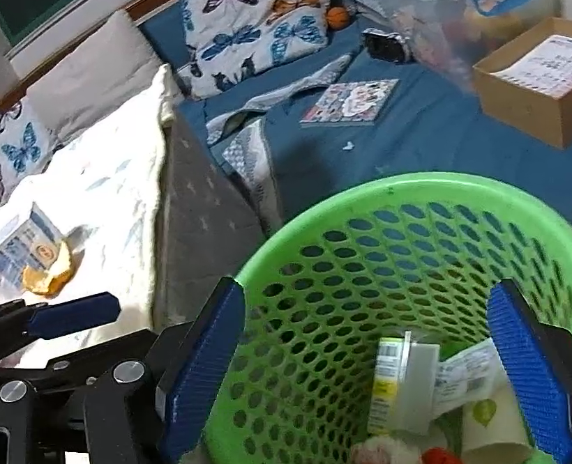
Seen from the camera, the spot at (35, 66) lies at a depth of two thousand one hundred ninety-seven millimetres.
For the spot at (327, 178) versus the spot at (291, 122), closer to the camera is the spot at (327, 178).
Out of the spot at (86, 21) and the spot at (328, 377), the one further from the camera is the spot at (86, 21).
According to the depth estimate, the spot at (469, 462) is three hundred forty-one millimetres from the camera.
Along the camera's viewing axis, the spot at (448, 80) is eight hundred seventy-one millimetres out.
